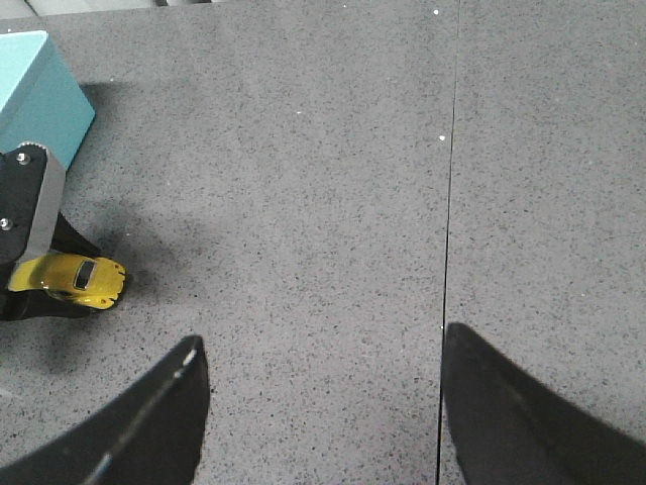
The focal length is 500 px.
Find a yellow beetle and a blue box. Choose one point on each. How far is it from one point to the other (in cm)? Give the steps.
Yellow beetle: at (82, 280), depth ≈ 40.9 cm
Blue box: at (45, 110), depth ≈ 48.6 cm
Gap in the image plane ≈ 17.2 cm
Depth gap = 48.6 - 40.9 = 7.7 cm
Straight-line distance = sqrt(gap in the image plane^2 + depth gap^2) = sqrt(17.2^2 + 7.7^2) = 18.8 cm
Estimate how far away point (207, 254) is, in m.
0.438
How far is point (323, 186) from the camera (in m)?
0.453
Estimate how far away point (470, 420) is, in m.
0.097
